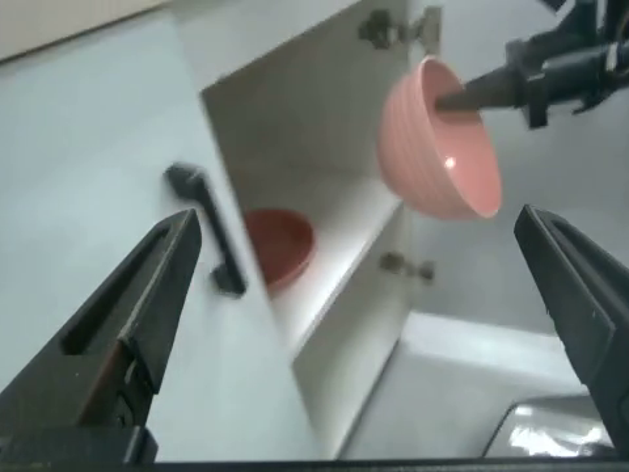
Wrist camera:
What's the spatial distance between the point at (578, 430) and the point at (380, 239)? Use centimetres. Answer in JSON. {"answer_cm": 49.5}
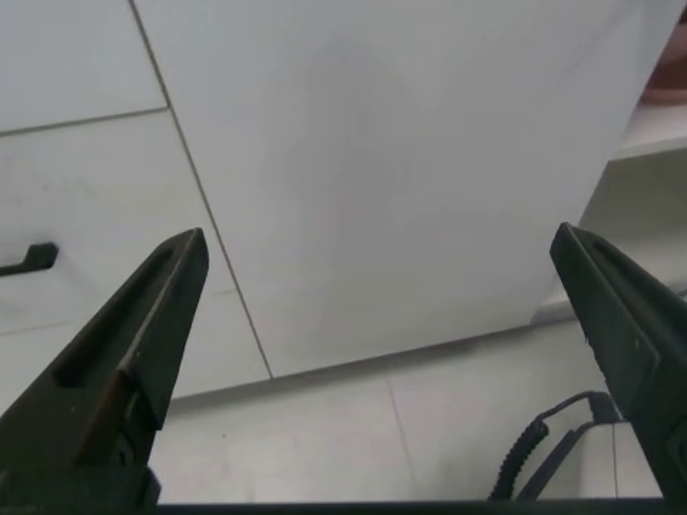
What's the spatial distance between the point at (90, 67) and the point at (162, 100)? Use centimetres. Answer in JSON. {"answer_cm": 4.5}
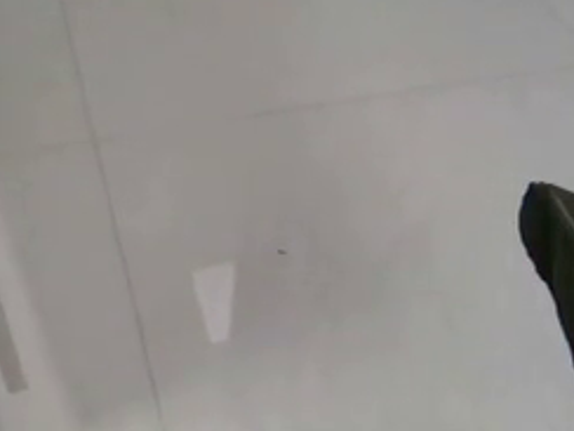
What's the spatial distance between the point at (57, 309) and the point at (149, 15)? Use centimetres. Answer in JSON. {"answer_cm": 50.1}
